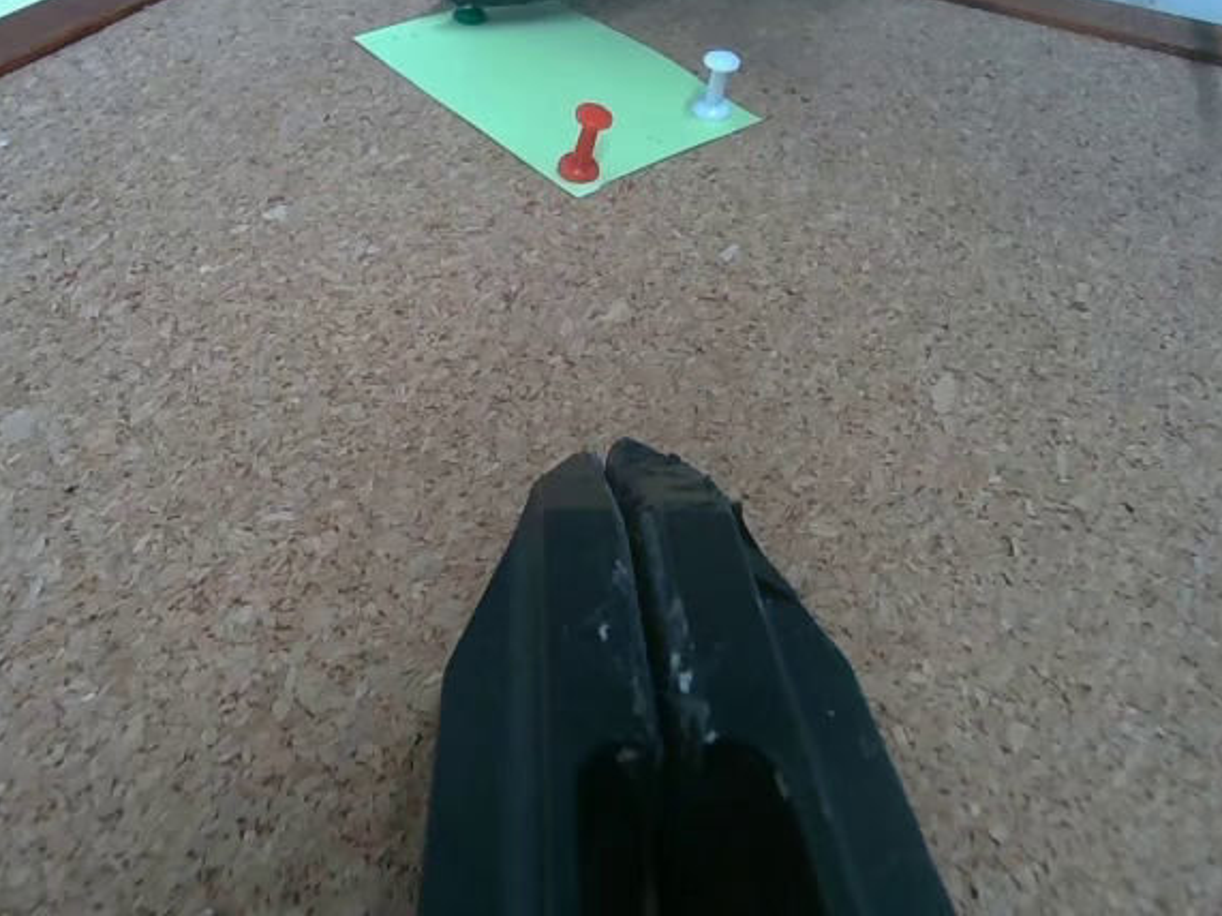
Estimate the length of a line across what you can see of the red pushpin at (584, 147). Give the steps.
Physical size ≈ 1.4 cm
Edge pixels: (575, 183), (595, 104)
Size in pixels = √((595 - 575)² + (183 - 104)²) = 81 px
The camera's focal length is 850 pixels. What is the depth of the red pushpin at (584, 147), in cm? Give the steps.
Distance = focal length · physical size / size in pixels = 850 · 1.4 / 81 = 14.7 cm
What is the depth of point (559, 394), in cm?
11.8
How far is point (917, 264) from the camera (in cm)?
14.1
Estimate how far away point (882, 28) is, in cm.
20.0
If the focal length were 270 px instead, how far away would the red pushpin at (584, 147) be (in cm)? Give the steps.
Distance = focal length · physical size / size in pixels = 270 · 1.4 / 81 = 4.7 cm
